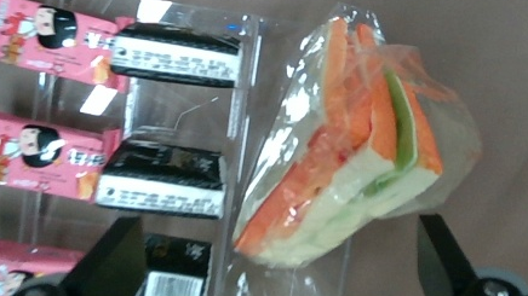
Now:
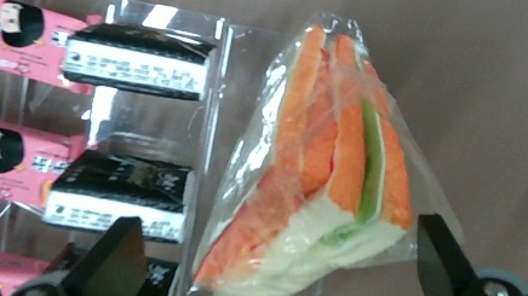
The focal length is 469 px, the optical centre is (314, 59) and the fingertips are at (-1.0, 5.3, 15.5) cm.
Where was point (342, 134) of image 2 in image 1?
[375, 102]
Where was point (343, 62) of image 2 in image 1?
[366, 45]
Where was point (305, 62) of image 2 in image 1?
[335, 46]
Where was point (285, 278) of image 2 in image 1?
[323, 233]
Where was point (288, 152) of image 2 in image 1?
[336, 114]
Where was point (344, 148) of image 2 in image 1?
[378, 113]
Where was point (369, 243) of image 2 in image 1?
[404, 191]
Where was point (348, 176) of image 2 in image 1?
[384, 135]
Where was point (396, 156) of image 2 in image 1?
[422, 120]
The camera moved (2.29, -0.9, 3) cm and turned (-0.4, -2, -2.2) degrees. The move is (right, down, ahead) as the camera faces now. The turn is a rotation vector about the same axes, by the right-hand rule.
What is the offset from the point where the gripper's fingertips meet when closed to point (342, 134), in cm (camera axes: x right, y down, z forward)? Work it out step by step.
In image 1: (375, 102)
Lens distortion: small
With the camera's turn undone = (375, 102) rotated by (0.4, 2, 2.2) degrees = (390, 102)
Parallax in x = 390 − 342 = 48 px
Pixels from centre = 390 − 314 = 76 px
Depth = (focal length × move right − pixels from centre × move ahead) / parallax = (469 × 2.29 − 76 × 3) / 48 = (1074.01 − 228) / 48 = 846.01 / 48 = 17.6 cm
Right of the camera = (x − centre x) × depth / focal length = (342 − 314) × 17.6 / 469 = 1.1 cm
Down from the camera = (y − centre y) × depth / focal length = (134 − 59) × 17.6 / 469 = 2.8 cm
From the fingertips = (right, down, depth) − fingertips = (1.1, 2.8, 17.6) − (-1.0, 5.3, 15.5) = (2.1, -2.5, 2.1) cm
Would closing now pinch that exact spot? no
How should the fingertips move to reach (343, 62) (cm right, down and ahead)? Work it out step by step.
In image 1: (366, 45)
Lens distortion: small
With the camera's turn undone = (366, 45) rotated by (0.4, 2, 2.2) degrees = (383, 44)
Parallax in x = 383 − 343 = 40 px
Pixels from centre = 383 − 314 = 69 px
Depth = (focal length × move right − pixels from centre × move ahead) / parallax = (469 × 2.29 − 69 × 3) / 40 = (1074.01 − 207) / 40 = 867.01 / 40 = 21.7 cm
Right of the camera = (x − centre x) × depth / focal length = (343 − 314) × 21.7 / 469 = 1.3 cm
Down from the camera = (y − centre y) × depth / focal length = (62 − 59) × 21.7 / 469 = 0.1 cm
From the fingertips = (right, down, depth) − fingertips = (1.3, 0.1, 21.7) − (-1.0, 5.3, 15.5) = (2.3, -5.2, 6.2) cm
Would closing now pinch that exact spot? no
